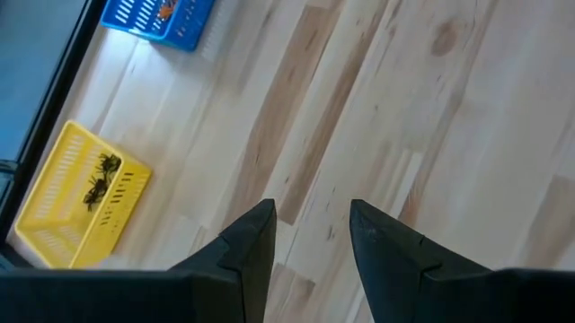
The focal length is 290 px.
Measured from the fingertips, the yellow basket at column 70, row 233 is 40.7 centimetres away.
